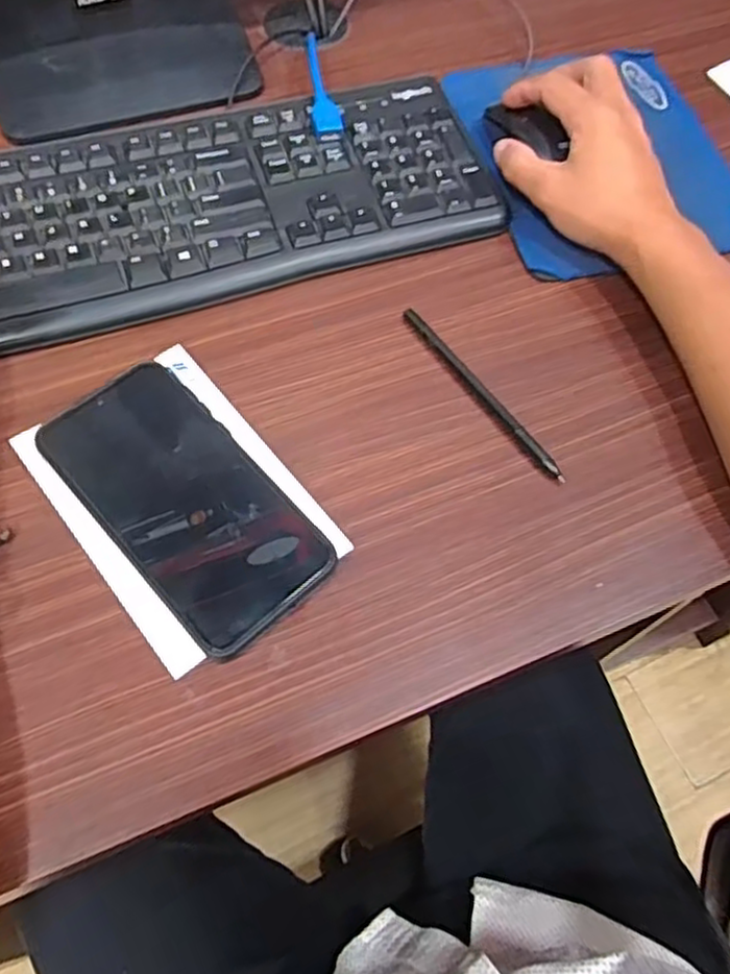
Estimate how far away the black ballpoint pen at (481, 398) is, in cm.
41.2
